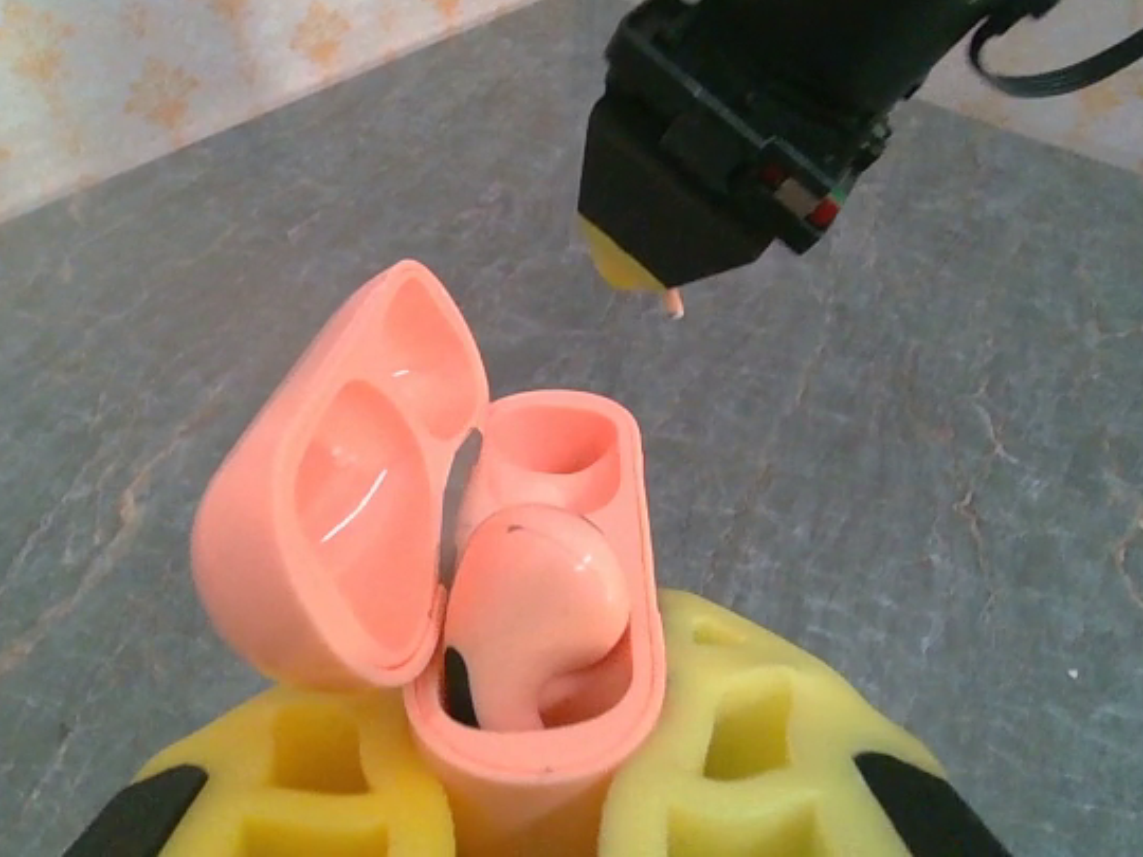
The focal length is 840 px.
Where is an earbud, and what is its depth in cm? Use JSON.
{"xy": [538, 604], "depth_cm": 6.3}
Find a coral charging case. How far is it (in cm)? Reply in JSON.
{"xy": [566, 449], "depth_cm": 10.4}
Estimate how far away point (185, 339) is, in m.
0.468
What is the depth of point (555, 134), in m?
0.636
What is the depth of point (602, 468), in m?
0.097
